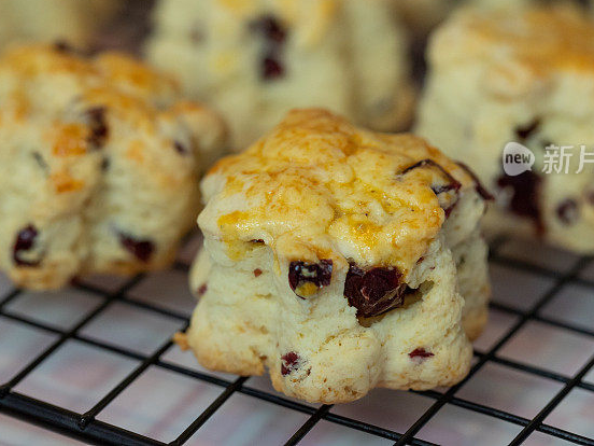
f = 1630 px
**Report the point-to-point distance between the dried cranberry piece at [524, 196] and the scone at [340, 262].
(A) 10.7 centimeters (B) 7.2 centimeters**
(B) 7.2 centimeters

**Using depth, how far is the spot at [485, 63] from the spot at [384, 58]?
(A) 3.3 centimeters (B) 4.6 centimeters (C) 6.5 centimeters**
(B) 4.6 centimeters

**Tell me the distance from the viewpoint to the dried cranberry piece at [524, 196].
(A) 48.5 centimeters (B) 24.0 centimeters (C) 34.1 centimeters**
(C) 34.1 centimeters

